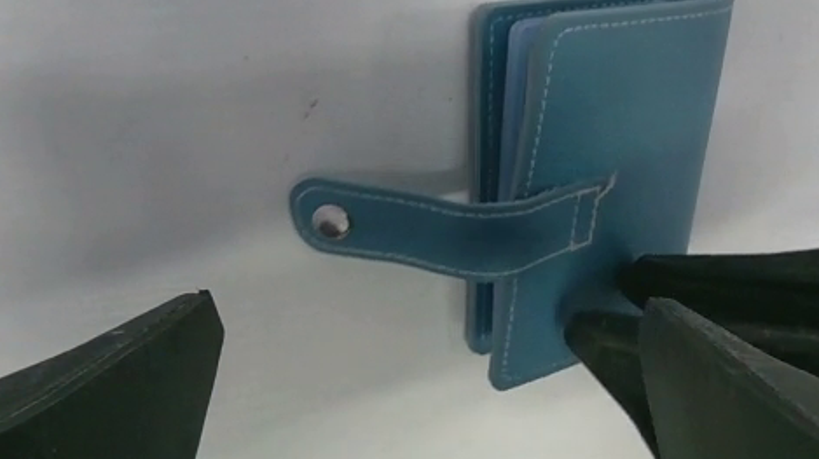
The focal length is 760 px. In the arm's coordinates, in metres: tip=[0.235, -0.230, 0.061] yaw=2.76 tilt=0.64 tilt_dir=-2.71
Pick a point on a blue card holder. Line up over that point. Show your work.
Blue card holder: at (596, 67)
Spot straight below the gripper: (358, 224)
Gap right in the picture ~ 0.059 m
Gap up in the picture ~ 0.035 m
Picture right, in the arm's axes = (cos(yaw), sin(yaw)) = (cos(2.76), sin(2.76)) = (-0.928, 0.372)
Picture up, in the arm's axes = (-sin(yaw), cos(yaw)) = (-0.372, -0.928)
Move = gap right * picture right + gap up * picture up = 0.059 * (-0.928, 0.372) + 0.035 * (-0.372, -0.928) = (-0.068, -0.011) m
Goal = tip + move = (0.235, -0.230) + (-0.068, -0.011) = (0.167, -0.241) m
Length of the move = sqrt((-0.068)**2 + (-0.011)**2) = 0.069 m
Already lined up (within 0.02 m)? 0.069 >= 0.02, so no
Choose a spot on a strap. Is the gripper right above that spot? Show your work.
Strap: at (479, 241)
Spot straight below the gripper: (358, 224)
Gap right in the picture ~ 0.025 m
Gap up in the picture ~ -0.003 m
Picture right, in the arm's axes = (cos(yaw), sin(yaw)) = (cos(2.76), sin(2.76)) = (-0.928, 0.372)
Picture up, in the arm's axes = (-sin(yaw), cos(yaw)) = (-0.372, -0.928)
Move = gap right * picture right + gap up * picture up = 0.025 * (-0.928, 0.372) + (-0.003) * (-0.372, -0.928) = (-0.022, 0.012) m
Goal = tip + move = (0.235, -0.230) + (-0.022, 0.012) = (0.213, -0.218) m
Length of the move = sqrt((-0.022)**2 + 0.012**2) = 0.025 m
Lined up (within 0.02 m)? 0.025 >= 0.02, so no
